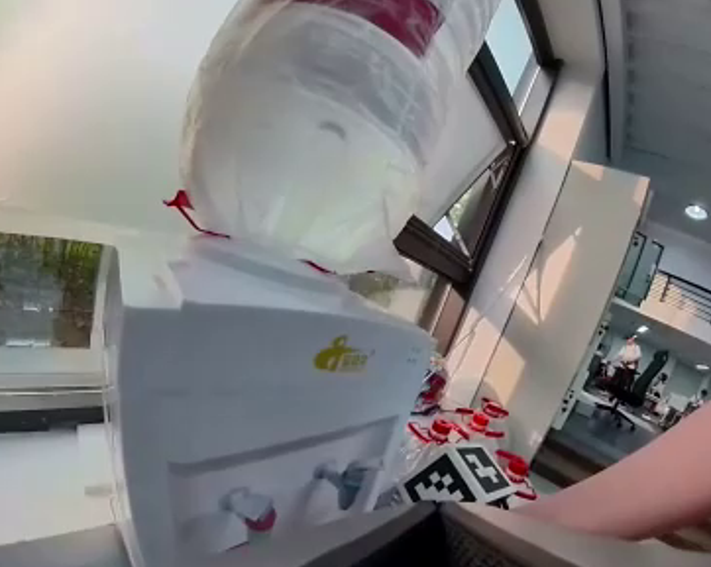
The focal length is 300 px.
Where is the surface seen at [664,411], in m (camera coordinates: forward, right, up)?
(2.789, 4.845, -1.755)

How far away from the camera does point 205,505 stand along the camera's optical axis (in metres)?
0.179

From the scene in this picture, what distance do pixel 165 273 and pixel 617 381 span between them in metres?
4.335

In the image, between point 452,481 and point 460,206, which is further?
point 460,206

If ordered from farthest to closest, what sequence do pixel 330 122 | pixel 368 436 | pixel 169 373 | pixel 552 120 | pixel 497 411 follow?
pixel 552 120 → pixel 497 411 → pixel 368 436 → pixel 330 122 → pixel 169 373

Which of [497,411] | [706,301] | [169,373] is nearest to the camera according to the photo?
[169,373]

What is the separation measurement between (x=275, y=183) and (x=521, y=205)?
60.41 inches

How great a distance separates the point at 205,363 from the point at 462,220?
1.620m

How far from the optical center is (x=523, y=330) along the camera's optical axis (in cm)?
127.1

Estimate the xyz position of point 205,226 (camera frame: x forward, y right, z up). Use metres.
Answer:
(0.262, -0.129, 0.052)

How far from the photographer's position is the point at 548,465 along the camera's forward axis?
143.1 cm

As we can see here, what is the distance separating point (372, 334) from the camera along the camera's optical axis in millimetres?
245

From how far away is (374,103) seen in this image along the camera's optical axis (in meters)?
0.229

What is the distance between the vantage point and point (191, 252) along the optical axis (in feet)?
0.846

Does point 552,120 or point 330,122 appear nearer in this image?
point 330,122

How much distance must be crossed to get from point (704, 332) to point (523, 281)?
578.4 cm

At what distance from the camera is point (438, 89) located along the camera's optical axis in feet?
0.857

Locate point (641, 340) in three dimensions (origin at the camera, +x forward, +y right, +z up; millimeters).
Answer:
(3803, 5135, -738)

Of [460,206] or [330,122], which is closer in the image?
[330,122]

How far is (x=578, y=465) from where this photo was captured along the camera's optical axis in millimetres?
1474

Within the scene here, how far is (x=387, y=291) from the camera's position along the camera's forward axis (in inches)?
70.00

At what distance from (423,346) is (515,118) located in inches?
59.75

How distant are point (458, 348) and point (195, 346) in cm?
147.1
